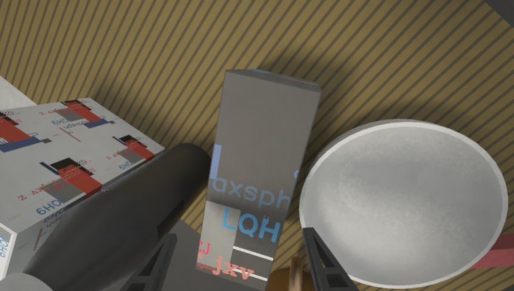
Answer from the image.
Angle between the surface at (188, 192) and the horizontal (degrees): 90
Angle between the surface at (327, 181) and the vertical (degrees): 56
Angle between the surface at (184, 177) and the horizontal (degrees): 90
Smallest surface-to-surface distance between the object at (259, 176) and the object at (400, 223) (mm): 8
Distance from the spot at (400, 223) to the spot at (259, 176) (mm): 147
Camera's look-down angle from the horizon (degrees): 69
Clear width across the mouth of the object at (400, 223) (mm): 121
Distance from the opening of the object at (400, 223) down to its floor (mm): 45
